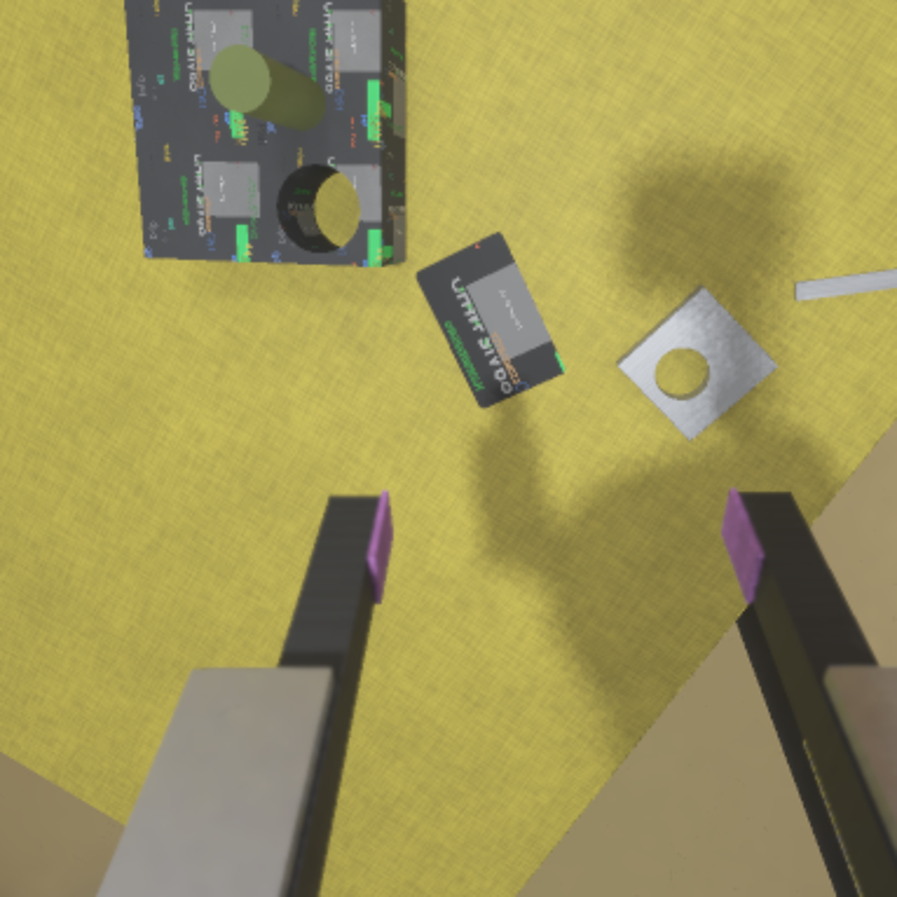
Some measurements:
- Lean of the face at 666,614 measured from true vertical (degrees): 90 degrees
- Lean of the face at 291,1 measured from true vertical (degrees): 90 degrees
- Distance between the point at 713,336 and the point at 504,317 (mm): 112 millimetres
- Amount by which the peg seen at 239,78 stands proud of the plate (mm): 63 millimetres
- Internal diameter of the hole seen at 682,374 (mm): 29 millimetres
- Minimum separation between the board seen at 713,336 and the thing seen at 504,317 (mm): 28 millimetres
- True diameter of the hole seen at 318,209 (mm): 42 millimetres
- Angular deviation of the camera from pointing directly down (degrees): 21 degrees
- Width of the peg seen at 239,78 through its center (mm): 25 millimetres
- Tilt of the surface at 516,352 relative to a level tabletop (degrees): 0 degrees
